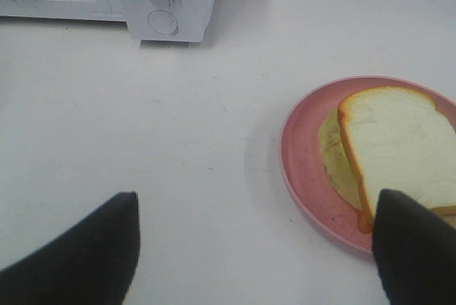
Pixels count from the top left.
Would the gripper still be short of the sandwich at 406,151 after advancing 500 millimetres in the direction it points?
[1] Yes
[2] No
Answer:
[2] No
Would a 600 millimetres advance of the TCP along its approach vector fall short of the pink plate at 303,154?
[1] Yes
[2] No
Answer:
[2] No
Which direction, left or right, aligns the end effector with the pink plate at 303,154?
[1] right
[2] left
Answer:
[1] right
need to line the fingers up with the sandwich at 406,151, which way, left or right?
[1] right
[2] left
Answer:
[1] right
